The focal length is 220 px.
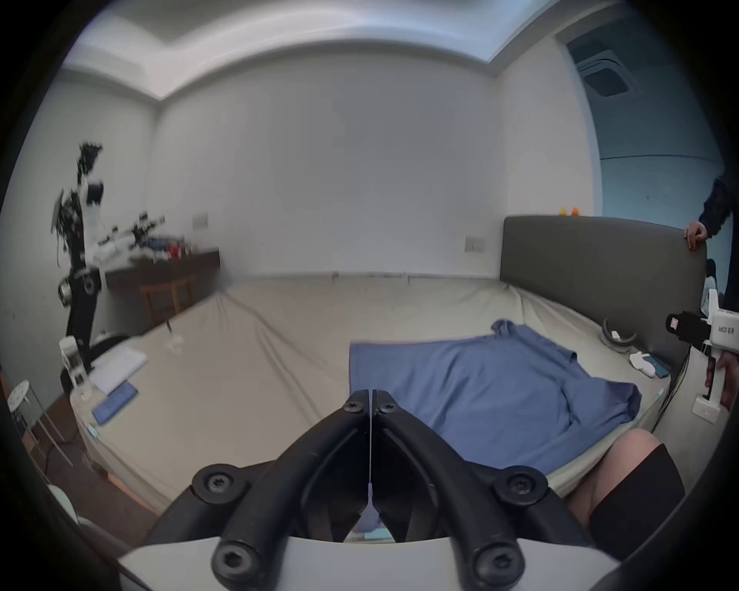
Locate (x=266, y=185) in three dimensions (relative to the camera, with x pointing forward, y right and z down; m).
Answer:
(1.334, -0.738, -0.797)

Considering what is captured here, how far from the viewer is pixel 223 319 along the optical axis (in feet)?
2.484

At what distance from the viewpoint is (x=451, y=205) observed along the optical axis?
1.419 meters

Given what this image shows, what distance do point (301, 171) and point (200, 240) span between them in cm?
101.0

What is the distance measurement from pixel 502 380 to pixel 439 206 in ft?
4.272

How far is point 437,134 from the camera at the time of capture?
125.3cm

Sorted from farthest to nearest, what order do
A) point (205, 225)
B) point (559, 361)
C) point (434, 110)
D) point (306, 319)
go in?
1. point (205, 225)
2. point (434, 110)
3. point (306, 319)
4. point (559, 361)

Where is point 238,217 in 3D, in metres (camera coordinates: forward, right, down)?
(1.389, -0.990, -0.594)

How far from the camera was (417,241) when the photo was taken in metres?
1.497

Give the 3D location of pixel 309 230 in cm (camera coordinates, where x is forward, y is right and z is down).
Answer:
(145.3, -42.0, -46.1)

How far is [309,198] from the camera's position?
54.45 inches

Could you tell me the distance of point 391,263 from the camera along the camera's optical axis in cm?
154.0

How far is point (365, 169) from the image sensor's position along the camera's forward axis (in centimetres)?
133.5

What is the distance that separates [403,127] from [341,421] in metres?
1.719

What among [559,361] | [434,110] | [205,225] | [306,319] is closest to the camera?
[559,361]

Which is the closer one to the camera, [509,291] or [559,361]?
[559,361]

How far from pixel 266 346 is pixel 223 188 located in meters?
1.461

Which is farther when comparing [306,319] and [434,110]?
[434,110]

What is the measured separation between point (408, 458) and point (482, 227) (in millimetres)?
1734

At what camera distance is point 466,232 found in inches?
58.31

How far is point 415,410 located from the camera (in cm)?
38.6

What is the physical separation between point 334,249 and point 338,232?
0.124 m

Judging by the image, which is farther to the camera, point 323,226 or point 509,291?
point 323,226
